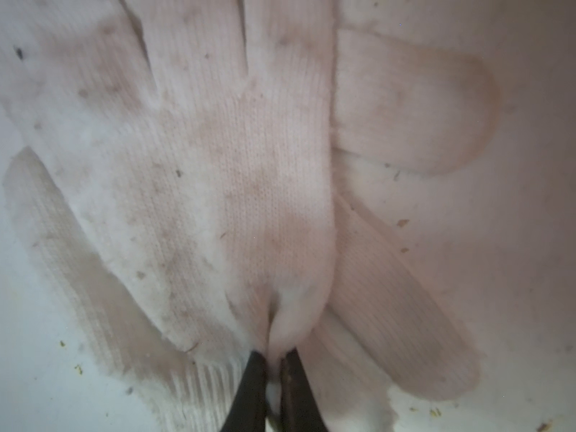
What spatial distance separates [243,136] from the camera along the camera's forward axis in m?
0.080

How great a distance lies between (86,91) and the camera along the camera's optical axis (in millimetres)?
78

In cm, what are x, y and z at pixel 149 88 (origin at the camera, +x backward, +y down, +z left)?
(-8.0, -4.1, 4.8)

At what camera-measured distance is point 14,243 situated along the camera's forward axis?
107mm

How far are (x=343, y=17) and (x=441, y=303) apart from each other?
0.098 metres

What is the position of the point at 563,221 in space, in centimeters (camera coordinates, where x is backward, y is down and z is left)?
(-8.4, 0.2, -8.9)

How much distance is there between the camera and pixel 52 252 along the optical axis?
89 millimetres

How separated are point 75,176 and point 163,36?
2.16 inches

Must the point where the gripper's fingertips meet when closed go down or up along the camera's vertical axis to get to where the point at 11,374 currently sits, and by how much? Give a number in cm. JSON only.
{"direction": "down", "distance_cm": 3.2}

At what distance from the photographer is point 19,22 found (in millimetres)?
80

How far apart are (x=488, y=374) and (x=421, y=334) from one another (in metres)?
0.030

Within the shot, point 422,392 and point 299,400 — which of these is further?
point 422,392

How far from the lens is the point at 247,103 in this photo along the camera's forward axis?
0.260ft

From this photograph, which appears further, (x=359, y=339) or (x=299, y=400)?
(x=359, y=339)

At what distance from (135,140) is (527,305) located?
147 millimetres

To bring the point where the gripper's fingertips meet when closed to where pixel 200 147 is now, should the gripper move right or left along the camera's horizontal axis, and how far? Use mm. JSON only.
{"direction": "left", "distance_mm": 26}

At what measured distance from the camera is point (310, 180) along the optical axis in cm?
8.4

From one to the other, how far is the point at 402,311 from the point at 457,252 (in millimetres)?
28

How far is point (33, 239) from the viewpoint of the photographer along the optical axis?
89 millimetres

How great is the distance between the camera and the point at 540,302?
0.089m

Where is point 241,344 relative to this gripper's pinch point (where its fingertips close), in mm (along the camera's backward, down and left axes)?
(-5, -1, 15)

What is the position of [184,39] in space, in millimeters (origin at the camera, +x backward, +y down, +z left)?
(-76, -53, 34)

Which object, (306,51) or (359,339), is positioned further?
(359,339)

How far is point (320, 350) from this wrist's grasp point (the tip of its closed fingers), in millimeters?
19
